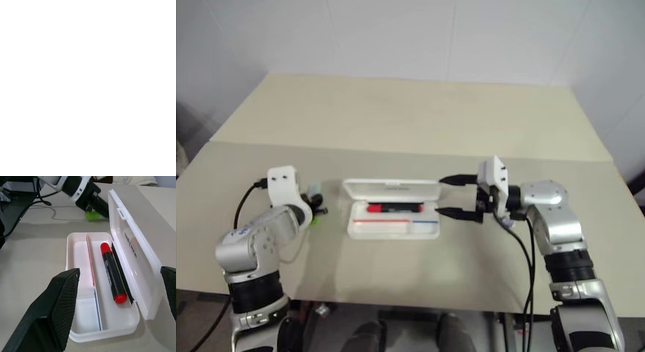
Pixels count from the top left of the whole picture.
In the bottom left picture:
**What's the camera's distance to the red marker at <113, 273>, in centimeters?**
Roughly 22 cm

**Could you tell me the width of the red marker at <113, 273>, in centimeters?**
Roughly 2 cm

